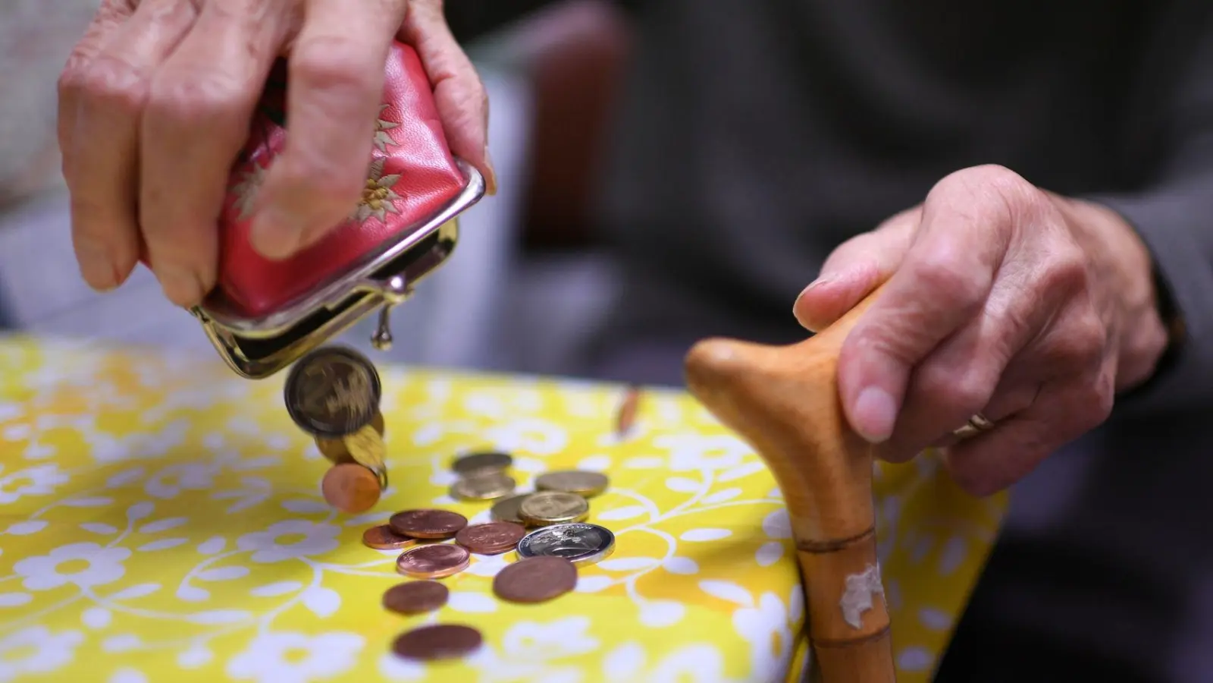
* **approx. length of the copper coin at pixel [438, 642]:** 0.020 metres
* **the metal purse clasp at pixel [341, 295] max extent:** 0.081 metres
* **the silver coin at pixel [569, 542] len:** 0.024 metres
* **line length the copper coin at pixel [438, 642] to the metal purse clasp at pixel [341, 295]:** 0.092 metres
